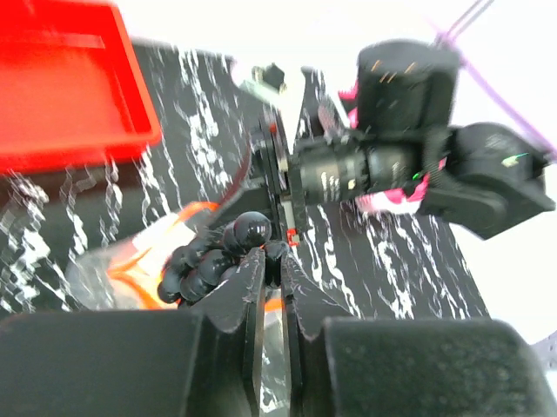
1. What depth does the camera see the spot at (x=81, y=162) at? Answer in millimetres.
514
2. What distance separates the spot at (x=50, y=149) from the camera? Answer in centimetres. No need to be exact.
44
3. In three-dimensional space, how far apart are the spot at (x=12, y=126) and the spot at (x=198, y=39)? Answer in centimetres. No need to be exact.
39
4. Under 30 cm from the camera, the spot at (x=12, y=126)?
no
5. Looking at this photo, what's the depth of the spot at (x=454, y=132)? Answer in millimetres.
279
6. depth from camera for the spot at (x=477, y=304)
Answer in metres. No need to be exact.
0.78
